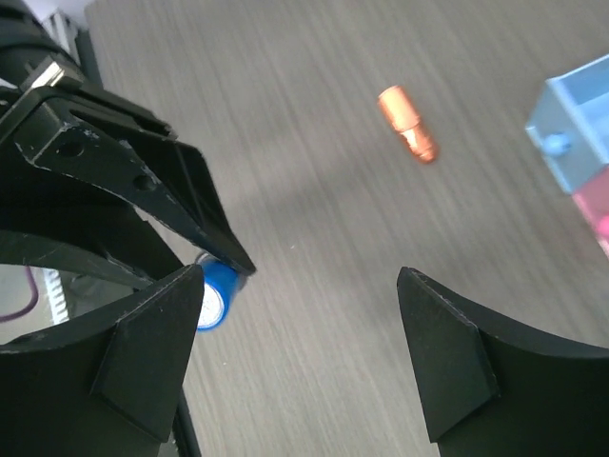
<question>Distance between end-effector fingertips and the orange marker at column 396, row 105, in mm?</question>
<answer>273 mm.</answer>
